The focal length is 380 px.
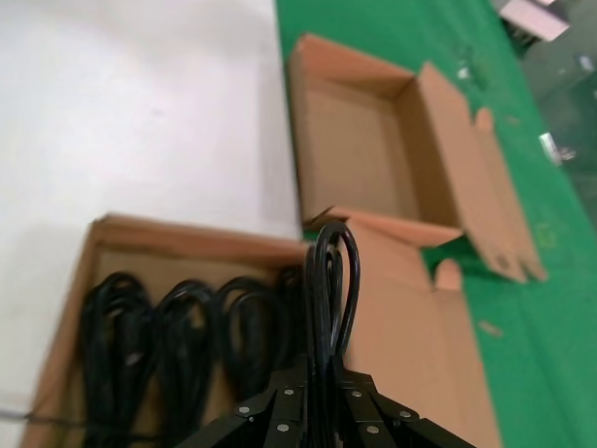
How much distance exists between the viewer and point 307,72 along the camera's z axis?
0.498 m

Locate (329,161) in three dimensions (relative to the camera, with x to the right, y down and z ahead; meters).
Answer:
(0.037, -0.074, 0.451)

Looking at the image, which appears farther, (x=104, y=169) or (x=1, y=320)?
(x=104, y=169)

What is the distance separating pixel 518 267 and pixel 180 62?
49.6cm

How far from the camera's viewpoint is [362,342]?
12.83 inches

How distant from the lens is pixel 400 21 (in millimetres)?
678

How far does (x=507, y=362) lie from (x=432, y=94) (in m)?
0.362

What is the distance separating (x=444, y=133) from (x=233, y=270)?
1.144ft

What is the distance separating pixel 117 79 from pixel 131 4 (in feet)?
0.358

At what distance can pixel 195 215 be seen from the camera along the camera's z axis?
0.339m

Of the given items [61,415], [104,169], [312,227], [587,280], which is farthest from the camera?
[587,280]

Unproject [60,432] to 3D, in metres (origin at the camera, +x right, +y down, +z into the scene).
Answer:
(-0.144, 0.127, 0.227)

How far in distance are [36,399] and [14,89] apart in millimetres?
253

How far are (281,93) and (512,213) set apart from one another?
15.47 inches

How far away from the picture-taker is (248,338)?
0.297 meters

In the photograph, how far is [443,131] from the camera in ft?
1.657

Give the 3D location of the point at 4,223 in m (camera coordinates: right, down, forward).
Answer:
(-0.209, 0.000, 0.267)

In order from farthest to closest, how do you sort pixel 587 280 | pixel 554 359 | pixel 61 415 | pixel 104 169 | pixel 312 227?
pixel 587 280, pixel 554 359, pixel 312 227, pixel 104 169, pixel 61 415

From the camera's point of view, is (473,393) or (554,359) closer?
(473,393)

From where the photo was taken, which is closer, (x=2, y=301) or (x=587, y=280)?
(x=2, y=301)

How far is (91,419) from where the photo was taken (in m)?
0.229

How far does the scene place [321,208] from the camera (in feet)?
1.216

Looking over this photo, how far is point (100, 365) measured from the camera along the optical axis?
0.783 ft
